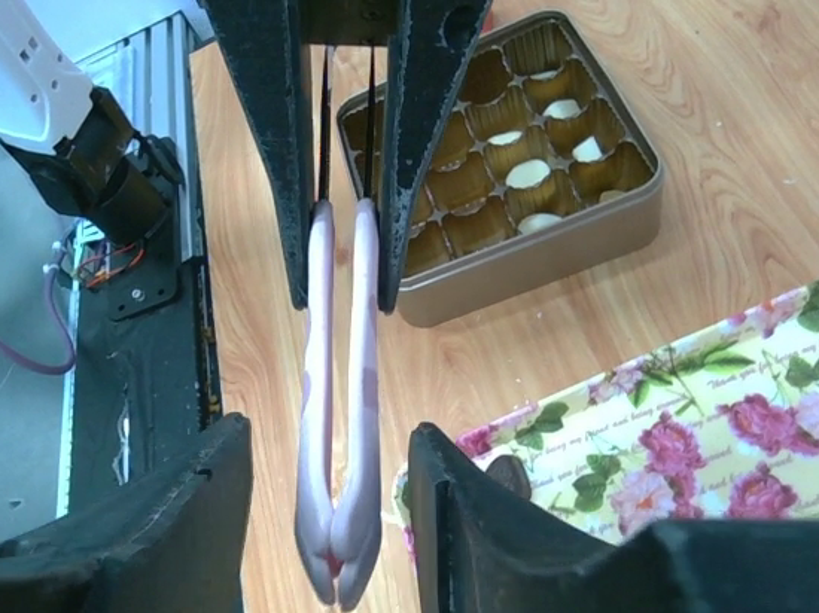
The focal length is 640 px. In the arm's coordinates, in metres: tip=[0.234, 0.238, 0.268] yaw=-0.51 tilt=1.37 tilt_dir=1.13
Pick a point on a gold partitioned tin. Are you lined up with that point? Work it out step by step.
Gold partitioned tin: pixel (502, 237)
Where the gripper would land, going straight down: (328, 430)
Offset right in the image ≈ 0.036 m
Offset up in the image ≈ 0.209 m
Image right, in the arm's axes = (cos(yaw), sin(yaw)) = (cos(-0.51), sin(-0.51)) = (0.873, -0.488)
Image up, in the arm's axes = (-sin(yaw), cos(yaw)) = (0.488, 0.873)
Move = offset right × image right + offset up × image up = 0.036 × (0.873, -0.488) + 0.209 × (0.488, 0.873) = (0.133, 0.165) m
New position = tip + move = (0.234, 0.238) + (0.133, 0.165) = (0.367, 0.403) m
Length of the move = √(0.133² + 0.165²) = 0.212 m
Lined up (within 0.02 m)? 0.212 ≥ 0.02, so no
